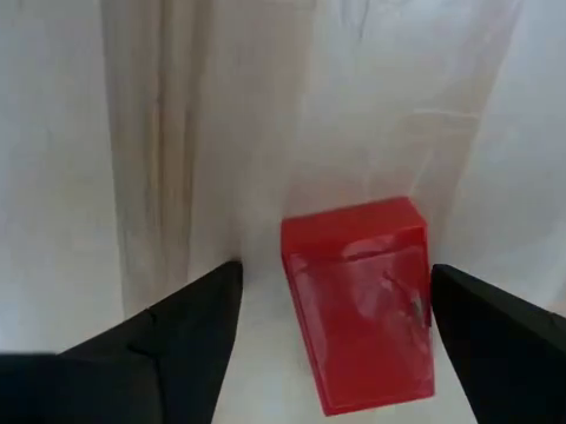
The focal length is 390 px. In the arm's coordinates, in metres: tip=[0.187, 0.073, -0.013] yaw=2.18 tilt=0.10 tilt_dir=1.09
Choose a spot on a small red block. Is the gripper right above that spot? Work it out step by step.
Small red block: pixel (360, 300)
Where the gripper would land: (338, 279)
Gap right in the image ≈ 0.004 m
Gap up in the image ≈ -0.001 m
Image right, in the arm's axes = (cos(yaw), sin(yaw)) = (cos(2.18), sin(2.18)) = (-0.572, 0.820)
Image up, in the arm's axes = (-sin(yaw), cos(yaw)) = (-0.820, -0.572)
Move = gap right × image right + gap up × image up = 0.004 × (-0.572, 0.820) + (-0.001) × (-0.820, -0.572) = (-0.001, 0.004) m
Goal = tip + move = (0.187, 0.073) + (-0.001, 0.004) = (0.186, 0.077) m
Length of the move = √((-0.001)² + 0.004²) = 0.004 m
Lined up (within 0.02 m)? 0.004 < 0.02, so yes
